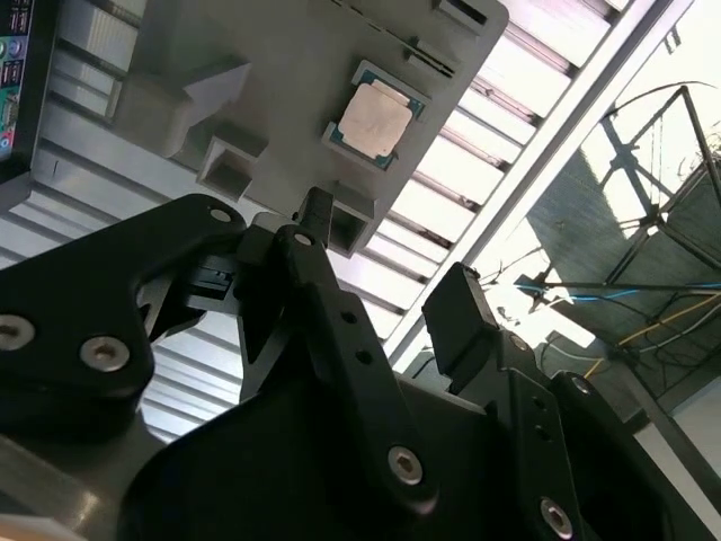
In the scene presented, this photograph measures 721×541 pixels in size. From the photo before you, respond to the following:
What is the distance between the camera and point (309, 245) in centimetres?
11.1

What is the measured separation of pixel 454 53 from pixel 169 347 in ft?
1.221

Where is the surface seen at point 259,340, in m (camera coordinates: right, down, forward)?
(-0.025, 0.018, 0.110)

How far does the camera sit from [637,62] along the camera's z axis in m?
0.310

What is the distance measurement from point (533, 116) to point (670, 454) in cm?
164.0

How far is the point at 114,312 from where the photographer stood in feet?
0.223

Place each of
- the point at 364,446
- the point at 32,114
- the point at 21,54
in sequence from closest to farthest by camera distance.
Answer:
the point at 364,446, the point at 21,54, the point at 32,114

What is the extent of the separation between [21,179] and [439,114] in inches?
12.56

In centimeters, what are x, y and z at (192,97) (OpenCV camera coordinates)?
(-7.6, -7.8, 20.3)

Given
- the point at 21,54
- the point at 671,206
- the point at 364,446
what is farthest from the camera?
the point at 671,206

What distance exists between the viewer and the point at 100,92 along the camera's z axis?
0.330m

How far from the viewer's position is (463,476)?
7.4 centimetres

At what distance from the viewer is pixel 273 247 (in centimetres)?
11.4

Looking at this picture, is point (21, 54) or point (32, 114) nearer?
point (21, 54)

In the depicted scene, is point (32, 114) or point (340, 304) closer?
point (340, 304)

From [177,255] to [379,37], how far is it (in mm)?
269

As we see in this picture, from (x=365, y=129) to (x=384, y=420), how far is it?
280mm

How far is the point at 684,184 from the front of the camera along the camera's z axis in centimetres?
118.5

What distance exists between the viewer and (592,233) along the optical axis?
127.0cm

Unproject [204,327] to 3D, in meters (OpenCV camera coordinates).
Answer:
(-0.150, 0.058, 0.434)

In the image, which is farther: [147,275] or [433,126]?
[433,126]

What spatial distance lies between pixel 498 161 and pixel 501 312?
111.7cm

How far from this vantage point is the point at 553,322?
4.499 ft
